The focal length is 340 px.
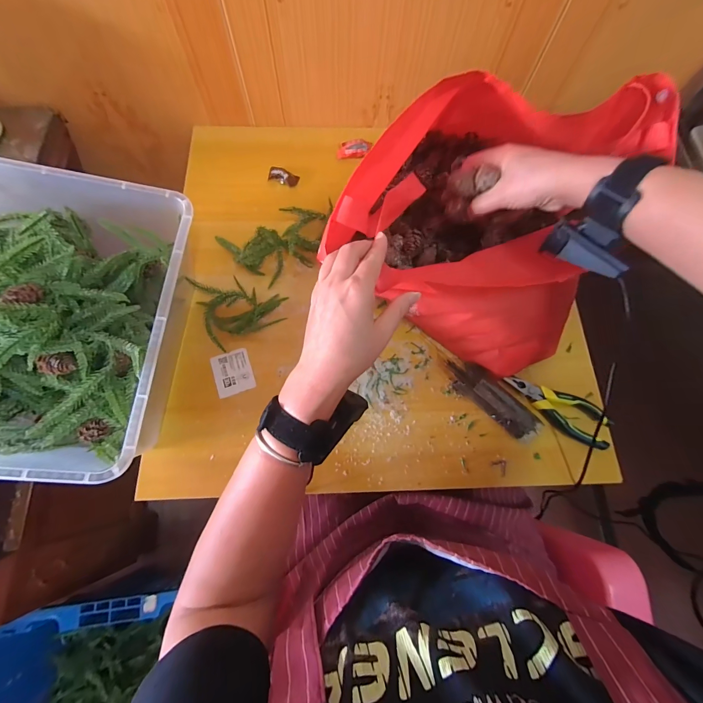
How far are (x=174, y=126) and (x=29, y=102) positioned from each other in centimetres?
21.5

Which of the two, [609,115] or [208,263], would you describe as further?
[208,263]

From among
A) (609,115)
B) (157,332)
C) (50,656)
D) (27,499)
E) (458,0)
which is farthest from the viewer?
(50,656)

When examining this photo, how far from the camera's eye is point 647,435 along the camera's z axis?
59.6 centimetres

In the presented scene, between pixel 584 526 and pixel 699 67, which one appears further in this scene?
pixel 584 526

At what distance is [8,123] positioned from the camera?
0.544m

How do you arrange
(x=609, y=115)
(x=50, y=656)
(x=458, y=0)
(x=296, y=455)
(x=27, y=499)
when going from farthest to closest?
(x=50, y=656) > (x=27, y=499) > (x=458, y=0) > (x=609, y=115) > (x=296, y=455)

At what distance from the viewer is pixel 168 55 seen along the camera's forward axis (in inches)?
19.21

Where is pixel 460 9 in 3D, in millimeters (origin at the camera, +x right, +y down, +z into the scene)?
(144, -452, 444)

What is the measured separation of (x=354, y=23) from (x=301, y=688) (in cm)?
69.0

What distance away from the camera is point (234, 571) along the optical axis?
25.0 cm

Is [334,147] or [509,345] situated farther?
[334,147]

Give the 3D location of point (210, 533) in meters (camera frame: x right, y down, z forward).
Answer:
(-0.112, 0.144, 0.266)

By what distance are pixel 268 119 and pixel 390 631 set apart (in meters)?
0.706

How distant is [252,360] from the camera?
1.484 ft

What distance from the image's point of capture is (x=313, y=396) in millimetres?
253

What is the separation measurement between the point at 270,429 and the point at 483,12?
59.6 centimetres

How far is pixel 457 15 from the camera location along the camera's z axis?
45.0cm

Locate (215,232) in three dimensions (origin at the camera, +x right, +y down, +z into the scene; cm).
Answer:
(-20.8, -18.1, 51.1)

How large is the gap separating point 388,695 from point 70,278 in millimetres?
436

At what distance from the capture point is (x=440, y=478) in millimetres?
415

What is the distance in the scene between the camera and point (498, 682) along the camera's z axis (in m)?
0.174

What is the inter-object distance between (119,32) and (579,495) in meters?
1.178
